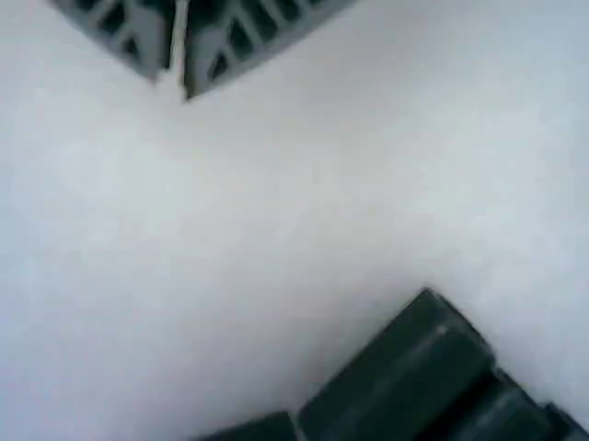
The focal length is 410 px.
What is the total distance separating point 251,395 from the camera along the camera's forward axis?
158 mm

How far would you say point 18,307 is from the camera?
0.585ft

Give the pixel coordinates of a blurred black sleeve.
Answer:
[415, 367]
